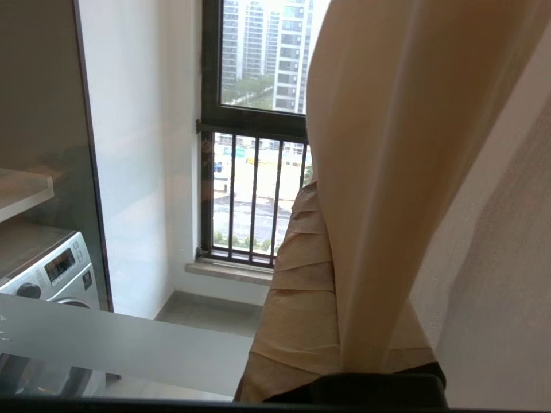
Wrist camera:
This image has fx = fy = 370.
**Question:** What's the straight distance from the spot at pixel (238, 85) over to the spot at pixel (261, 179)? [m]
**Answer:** 0.48 m

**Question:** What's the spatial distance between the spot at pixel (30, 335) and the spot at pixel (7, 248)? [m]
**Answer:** 1.00 m

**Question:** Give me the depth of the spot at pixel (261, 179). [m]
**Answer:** 1.91 m

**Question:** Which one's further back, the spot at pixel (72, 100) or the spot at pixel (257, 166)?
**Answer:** the spot at pixel (257, 166)

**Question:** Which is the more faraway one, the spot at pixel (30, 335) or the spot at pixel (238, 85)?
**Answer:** the spot at pixel (238, 85)

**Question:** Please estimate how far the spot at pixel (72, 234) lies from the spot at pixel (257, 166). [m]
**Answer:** 0.91 m

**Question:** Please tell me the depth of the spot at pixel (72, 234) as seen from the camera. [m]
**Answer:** 1.27 m

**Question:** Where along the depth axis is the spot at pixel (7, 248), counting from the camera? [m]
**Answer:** 1.15 m

